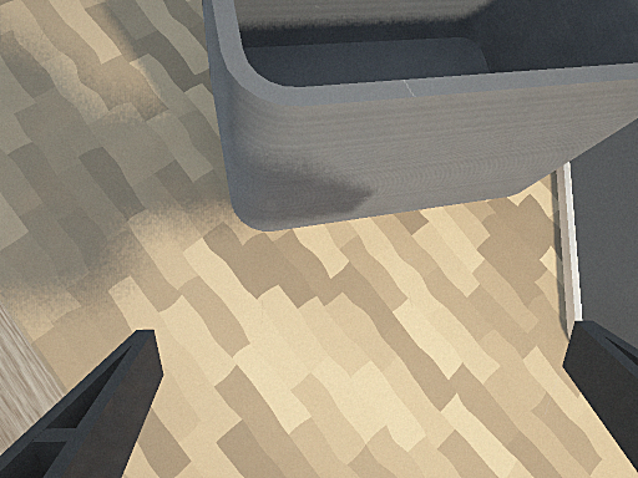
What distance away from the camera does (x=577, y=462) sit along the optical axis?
6.60 inches

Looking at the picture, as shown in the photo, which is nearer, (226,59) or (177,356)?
(226,59)

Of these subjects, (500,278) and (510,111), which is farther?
(500,278)

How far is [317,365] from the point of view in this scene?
16.1cm

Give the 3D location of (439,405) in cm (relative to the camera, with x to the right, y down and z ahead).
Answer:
(4.7, 6.5, 16.5)

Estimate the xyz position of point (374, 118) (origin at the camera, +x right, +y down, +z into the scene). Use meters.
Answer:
(0.013, -0.029, 0.102)

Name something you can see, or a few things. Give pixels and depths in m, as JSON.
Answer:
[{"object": "bin", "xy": [416, 121], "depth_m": 0.108}, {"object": "phone", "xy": [602, 234], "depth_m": 0.191}]

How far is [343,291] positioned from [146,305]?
7.5cm

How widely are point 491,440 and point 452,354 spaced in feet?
0.11

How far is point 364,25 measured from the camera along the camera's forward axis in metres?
0.20

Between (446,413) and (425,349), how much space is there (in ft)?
0.08

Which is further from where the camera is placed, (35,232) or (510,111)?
(35,232)

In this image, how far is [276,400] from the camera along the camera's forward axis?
0.509 ft

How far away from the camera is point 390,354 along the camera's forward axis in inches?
6.59

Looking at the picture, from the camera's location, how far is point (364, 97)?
0.309 ft

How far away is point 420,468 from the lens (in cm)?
15.7

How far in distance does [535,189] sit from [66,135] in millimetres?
208

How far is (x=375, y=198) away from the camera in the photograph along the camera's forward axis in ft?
0.53
